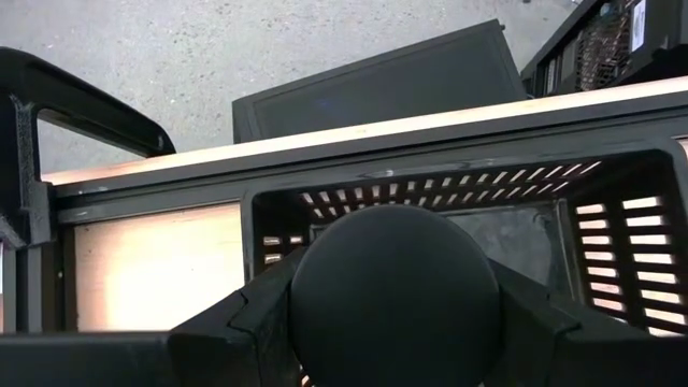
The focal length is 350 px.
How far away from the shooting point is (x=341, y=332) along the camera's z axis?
0.070 m

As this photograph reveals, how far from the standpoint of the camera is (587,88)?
674 mm

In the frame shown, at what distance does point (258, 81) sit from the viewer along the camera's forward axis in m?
1.095

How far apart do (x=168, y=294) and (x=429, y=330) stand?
0.156m

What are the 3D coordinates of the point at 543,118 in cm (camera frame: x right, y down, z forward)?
(8.8, -3.5, 15.5)

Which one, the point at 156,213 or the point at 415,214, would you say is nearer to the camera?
the point at 415,214

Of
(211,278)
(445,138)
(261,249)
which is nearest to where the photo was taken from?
(261,249)

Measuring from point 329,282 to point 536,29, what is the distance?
1.305m

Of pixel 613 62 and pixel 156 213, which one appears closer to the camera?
pixel 156 213

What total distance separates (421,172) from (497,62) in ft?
1.726

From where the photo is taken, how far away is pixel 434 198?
0.153 metres

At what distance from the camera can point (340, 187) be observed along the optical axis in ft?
0.429

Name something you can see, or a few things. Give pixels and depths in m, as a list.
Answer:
- round black cap (323, 268): 0.072 m
- tray (634, 246): 0.135 m

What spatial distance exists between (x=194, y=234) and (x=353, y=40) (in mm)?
1066

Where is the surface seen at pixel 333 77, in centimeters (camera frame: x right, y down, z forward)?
(-2.2, -19.8, 57.7)

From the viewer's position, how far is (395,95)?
56.5 cm

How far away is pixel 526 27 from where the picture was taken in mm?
1093

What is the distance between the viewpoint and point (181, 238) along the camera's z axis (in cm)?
18.1
